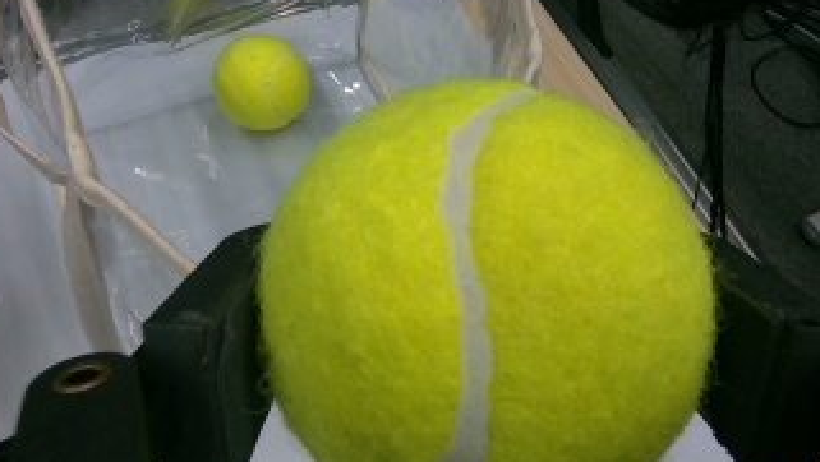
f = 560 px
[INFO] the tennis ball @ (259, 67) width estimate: 6 cm
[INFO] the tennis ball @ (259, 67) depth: 37 cm
